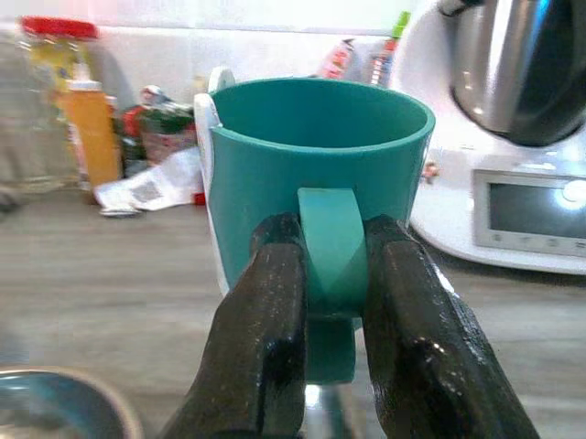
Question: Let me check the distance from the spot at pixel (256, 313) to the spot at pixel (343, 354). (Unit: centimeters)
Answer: Straight line: 3.9 cm.

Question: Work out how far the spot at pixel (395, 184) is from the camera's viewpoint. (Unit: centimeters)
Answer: The depth is 11.3 cm.

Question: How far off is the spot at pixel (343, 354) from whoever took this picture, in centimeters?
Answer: Around 9.1 cm.

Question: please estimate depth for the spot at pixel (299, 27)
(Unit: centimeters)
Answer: Looks like 63.3 cm.

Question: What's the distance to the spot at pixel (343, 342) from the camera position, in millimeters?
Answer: It's about 90 mm away.

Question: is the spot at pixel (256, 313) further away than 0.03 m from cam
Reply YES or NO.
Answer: YES

